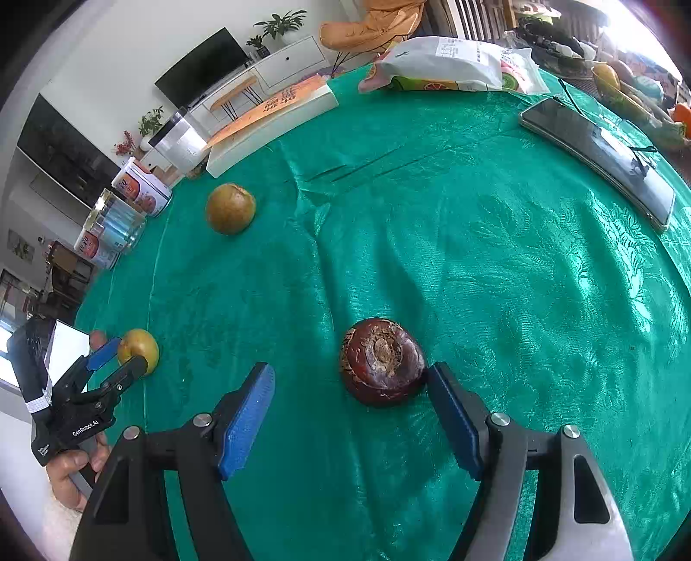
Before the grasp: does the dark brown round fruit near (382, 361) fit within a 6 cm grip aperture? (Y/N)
Y
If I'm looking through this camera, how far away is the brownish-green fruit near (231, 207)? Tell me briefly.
Close to 20.6 cm.
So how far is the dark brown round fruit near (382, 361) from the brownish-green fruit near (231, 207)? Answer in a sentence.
I'd say 18.2 cm.
